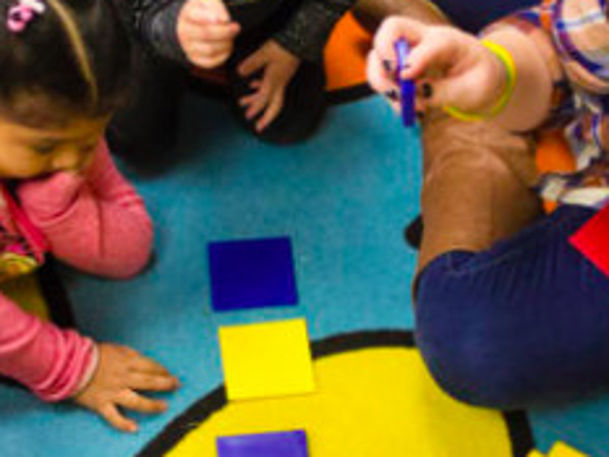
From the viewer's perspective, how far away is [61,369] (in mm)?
1252

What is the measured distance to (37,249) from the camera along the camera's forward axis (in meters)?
1.30

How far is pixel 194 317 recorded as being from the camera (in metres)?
1.37

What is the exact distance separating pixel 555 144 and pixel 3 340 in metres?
0.64

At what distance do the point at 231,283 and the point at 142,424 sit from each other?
0.59 feet

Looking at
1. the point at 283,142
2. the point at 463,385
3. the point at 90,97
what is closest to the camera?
the point at 90,97

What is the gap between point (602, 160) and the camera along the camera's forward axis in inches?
49.8

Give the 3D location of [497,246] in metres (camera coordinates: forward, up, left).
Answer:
(1.28, -0.02, -0.19)

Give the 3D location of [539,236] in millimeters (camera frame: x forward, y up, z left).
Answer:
(1284, -8, -229)

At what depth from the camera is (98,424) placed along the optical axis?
4.23 ft

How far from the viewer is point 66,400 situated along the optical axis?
130 centimetres

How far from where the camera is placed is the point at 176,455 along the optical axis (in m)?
1.28

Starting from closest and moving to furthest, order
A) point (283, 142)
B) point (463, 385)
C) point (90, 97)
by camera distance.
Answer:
point (90, 97) → point (463, 385) → point (283, 142)

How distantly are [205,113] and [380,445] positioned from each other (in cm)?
47

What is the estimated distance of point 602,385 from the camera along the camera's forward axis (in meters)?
1.29

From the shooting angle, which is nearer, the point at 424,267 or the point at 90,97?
the point at 90,97

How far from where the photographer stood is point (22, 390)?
1.31 meters

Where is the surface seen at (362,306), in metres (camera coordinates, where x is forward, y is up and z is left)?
(1.37, -0.08, -0.06)

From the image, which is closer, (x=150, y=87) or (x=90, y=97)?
(x=90, y=97)

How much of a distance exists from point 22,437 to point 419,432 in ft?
1.28

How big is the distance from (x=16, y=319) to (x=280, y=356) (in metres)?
0.28

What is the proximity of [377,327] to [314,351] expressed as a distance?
72 millimetres

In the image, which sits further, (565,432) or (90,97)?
(565,432)
